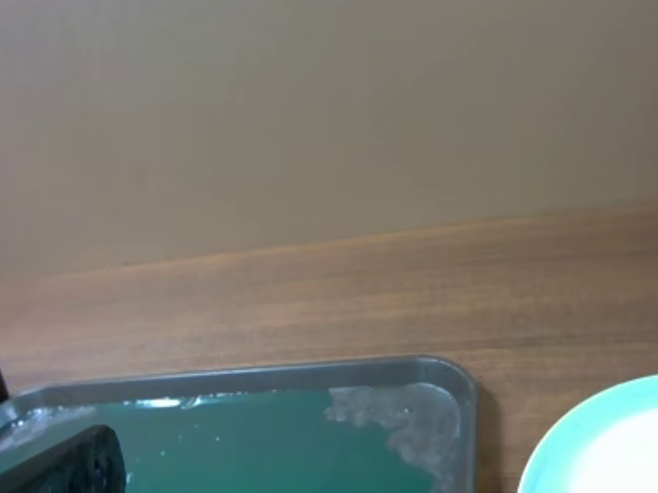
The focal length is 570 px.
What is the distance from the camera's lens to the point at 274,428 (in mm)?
394

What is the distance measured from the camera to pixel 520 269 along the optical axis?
0.50 metres

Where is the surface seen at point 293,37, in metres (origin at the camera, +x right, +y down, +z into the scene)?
(-0.033, -0.207, 0.569)

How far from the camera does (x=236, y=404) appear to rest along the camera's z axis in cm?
43.1

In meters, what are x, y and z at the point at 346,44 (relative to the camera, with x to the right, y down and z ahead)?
(0.019, -0.198, 0.558)

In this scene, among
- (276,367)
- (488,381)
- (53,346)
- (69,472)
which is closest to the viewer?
(69,472)

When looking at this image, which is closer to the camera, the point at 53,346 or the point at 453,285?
the point at 453,285

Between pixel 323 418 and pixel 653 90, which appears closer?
pixel 323 418

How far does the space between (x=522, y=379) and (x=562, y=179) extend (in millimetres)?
273

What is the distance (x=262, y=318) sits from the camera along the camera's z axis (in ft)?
1.79

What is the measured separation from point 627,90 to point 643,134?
0.05 m

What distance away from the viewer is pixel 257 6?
22.27 inches

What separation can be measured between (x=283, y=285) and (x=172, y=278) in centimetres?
16.4

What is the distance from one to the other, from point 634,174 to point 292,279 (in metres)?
0.37

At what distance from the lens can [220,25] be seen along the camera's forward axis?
0.58 m

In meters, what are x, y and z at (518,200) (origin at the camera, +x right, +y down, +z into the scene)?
(0.202, -0.048, 0.585)

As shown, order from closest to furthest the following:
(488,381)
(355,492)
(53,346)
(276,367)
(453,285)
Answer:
1. (355,492)
2. (488,381)
3. (276,367)
4. (453,285)
5. (53,346)

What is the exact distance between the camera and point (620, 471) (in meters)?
0.28

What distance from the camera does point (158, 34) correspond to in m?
0.61

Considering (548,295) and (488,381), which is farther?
(548,295)

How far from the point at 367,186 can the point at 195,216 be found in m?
0.22

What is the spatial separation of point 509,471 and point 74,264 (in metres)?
0.66

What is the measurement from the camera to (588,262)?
1.559ft
